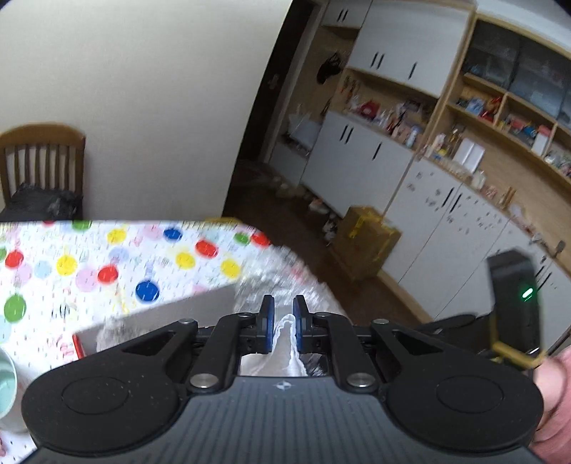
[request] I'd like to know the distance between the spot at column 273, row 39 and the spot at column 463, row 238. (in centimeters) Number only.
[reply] 158.0
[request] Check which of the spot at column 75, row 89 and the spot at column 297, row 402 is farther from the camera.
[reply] spot at column 75, row 89
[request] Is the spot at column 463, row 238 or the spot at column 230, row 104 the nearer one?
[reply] spot at column 230, row 104
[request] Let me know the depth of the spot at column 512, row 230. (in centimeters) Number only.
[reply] 117.5
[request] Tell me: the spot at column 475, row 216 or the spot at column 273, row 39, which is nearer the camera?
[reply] spot at column 273, row 39
